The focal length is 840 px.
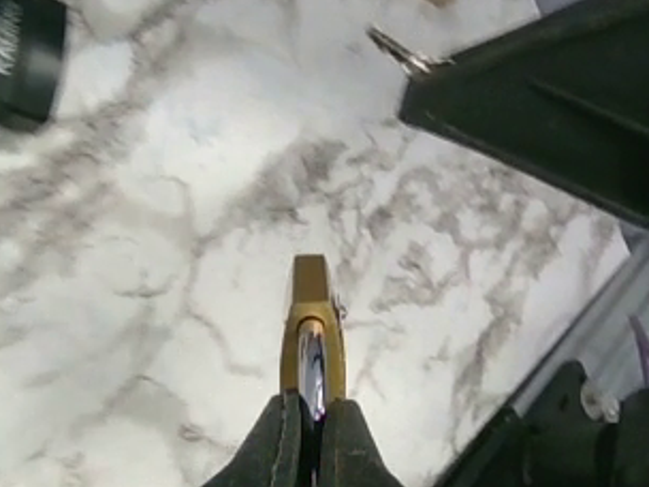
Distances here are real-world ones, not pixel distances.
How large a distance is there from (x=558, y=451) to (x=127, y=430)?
0.306 meters

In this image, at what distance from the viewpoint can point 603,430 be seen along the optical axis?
537 millimetres

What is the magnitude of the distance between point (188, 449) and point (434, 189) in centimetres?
25.9

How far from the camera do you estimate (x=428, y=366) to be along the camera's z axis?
524 millimetres

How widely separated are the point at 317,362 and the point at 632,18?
5.31 inches

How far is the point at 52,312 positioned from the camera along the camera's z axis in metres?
0.360

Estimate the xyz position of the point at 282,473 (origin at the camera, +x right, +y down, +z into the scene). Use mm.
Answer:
(-5, 29, 104)

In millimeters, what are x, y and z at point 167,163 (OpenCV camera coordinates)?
(-77, -39, 418)

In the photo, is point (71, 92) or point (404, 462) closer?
point (71, 92)

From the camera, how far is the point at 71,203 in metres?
0.377

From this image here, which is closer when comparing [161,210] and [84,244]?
[84,244]

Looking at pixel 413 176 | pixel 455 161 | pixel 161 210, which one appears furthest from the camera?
pixel 455 161

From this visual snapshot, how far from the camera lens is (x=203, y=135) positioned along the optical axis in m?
0.437

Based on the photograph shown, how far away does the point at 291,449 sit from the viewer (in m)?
0.114

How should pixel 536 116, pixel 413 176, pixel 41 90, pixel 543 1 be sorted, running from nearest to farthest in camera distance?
pixel 536 116, pixel 41 90, pixel 413 176, pixel 543 1

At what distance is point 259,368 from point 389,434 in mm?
103

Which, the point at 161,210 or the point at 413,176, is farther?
the point at 413,176

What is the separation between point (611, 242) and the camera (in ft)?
2.391

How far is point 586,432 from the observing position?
0.549m

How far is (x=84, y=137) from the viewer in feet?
1.275

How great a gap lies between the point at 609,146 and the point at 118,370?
237 mm

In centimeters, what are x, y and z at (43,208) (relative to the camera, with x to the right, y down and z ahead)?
(-12.1, -1.5, 36.7)

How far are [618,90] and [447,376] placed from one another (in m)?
0.329
